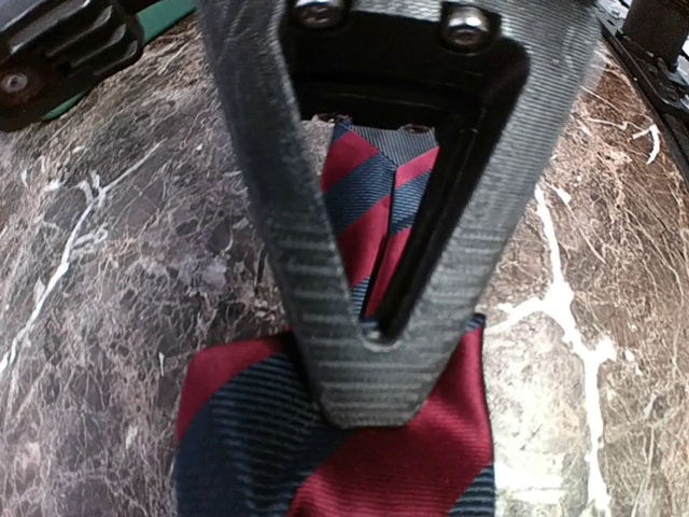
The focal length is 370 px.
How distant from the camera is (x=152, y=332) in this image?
126 mm

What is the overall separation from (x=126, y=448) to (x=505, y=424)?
12.8cm

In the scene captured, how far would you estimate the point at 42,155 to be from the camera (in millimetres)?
192

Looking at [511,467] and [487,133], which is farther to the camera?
[511,467]

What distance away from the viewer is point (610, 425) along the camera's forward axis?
9.7cm

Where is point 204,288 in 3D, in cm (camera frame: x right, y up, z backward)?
(-5.0, -1.1, -13.4)

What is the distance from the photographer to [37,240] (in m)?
0.153

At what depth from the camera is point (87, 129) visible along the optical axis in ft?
0.654

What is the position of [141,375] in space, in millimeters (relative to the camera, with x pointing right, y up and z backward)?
(-70, -42, -117)

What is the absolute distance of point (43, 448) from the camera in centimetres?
10.0

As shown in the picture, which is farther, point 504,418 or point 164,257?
point 164,257

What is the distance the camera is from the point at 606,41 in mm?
247

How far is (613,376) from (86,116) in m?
0.332

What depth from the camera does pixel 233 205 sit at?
0.154 meters

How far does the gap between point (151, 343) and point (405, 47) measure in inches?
4.94

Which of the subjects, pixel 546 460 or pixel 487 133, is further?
pixel 546 460

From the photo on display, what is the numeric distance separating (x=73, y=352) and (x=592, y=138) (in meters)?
0.282
